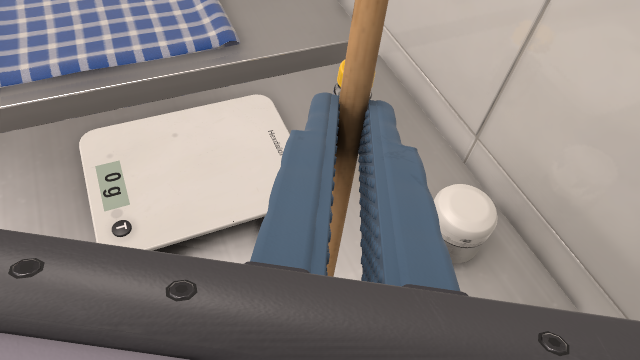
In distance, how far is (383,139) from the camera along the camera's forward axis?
16.2 centimetres

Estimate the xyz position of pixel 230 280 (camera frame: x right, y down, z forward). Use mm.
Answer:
(-14, 16, 76)

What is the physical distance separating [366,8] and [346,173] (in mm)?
70

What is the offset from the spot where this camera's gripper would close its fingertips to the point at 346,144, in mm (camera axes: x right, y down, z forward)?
(-2, 10, -6)

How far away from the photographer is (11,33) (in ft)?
2.038

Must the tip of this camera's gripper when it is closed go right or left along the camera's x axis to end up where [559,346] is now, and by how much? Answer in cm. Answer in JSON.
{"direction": "right", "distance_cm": 2.4}

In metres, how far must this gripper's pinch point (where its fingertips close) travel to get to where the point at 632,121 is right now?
0.274

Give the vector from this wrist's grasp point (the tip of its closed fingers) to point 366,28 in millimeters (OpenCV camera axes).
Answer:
(5, -32, -30)

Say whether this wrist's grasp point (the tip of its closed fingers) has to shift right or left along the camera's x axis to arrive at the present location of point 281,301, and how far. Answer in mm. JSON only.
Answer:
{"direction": "left", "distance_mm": 19}

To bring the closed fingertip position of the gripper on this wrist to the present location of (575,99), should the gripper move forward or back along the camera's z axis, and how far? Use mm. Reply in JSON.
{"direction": "forward", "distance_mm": 194}

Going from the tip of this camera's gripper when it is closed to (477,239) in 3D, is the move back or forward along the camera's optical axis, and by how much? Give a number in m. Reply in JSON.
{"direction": "forward", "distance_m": 0.230}

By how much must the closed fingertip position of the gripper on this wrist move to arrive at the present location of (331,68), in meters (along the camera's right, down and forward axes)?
(0.003, -0.128, 0.440)

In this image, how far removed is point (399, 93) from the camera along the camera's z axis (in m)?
0.628

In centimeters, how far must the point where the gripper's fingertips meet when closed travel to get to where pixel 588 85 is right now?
27.9

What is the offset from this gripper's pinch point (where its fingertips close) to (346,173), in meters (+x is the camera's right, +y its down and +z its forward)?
(-0.001, 0.022, 0.001)

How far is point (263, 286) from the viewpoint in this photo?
0.076 meters

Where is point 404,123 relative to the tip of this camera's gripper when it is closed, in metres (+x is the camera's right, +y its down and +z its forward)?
(0.094, -0.046, 0.387)

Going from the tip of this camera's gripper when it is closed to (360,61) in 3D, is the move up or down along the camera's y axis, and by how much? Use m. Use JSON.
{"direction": "up", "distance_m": 0.021}
